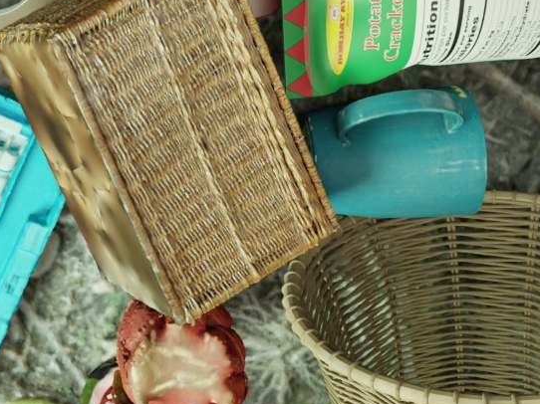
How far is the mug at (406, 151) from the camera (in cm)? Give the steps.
Opposite edges: (311, 151), (486, 151)
Real span ≈ 11.0 cm
Apparent span = 486 - 311 = 175 px
Focal length ≈ 910 px
Depth = focal length * real span / apparent span = 910 * 11.0 / 175 = 57.2 cm
